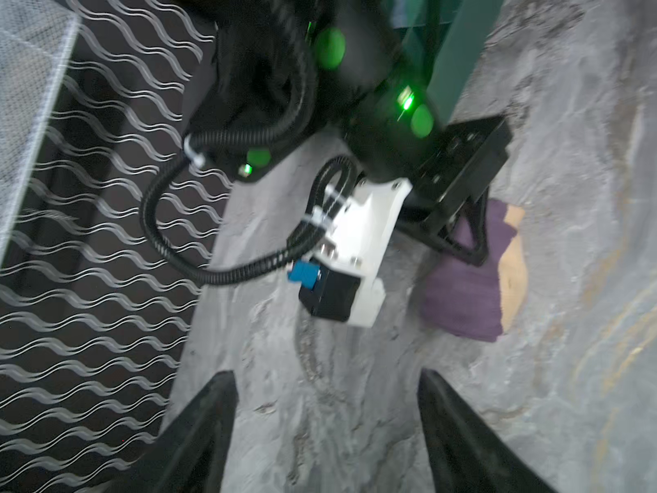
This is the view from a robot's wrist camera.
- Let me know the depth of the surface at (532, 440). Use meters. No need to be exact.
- 0.23 m
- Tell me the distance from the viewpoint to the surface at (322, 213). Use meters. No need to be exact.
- 0.17 m
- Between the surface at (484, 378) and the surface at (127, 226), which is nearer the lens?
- the surface at (484, 378)
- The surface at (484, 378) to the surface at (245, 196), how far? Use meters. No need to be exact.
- 0.50 m
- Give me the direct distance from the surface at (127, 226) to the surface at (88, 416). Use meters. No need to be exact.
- 0.35 m
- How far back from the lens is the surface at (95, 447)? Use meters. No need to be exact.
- 0.57 m
